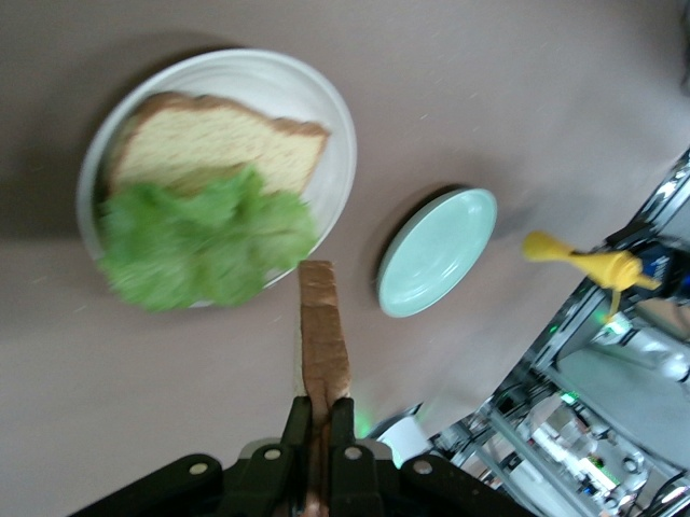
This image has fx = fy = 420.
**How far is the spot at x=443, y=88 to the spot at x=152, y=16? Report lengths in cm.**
Roughly 27.1 cm.

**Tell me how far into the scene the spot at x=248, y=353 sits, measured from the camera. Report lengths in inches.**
Roughly 18.3 in.

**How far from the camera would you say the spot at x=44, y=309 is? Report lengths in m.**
Roughly 0.291 m.

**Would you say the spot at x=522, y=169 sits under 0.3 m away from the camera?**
No.

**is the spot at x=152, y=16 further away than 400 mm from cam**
No.

